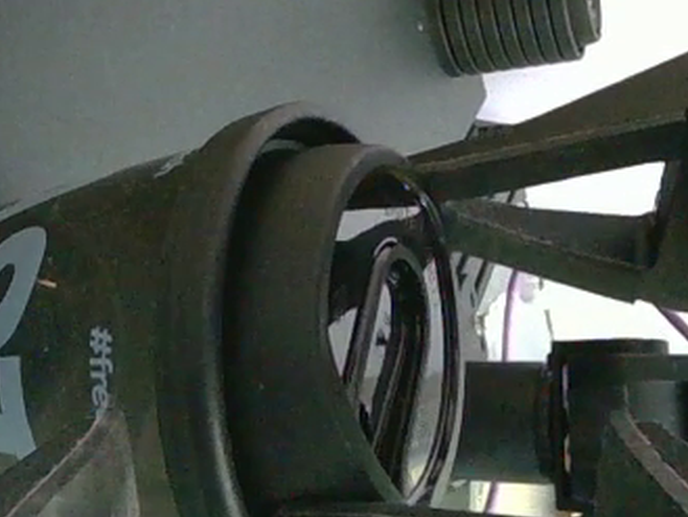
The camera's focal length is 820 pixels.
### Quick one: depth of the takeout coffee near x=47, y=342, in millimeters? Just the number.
135

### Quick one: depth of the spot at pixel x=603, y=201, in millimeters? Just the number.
682

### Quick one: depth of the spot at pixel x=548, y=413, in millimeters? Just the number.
410

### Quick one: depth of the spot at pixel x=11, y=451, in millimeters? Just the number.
146

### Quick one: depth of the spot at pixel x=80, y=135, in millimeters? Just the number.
229

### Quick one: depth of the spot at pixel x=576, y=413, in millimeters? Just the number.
398

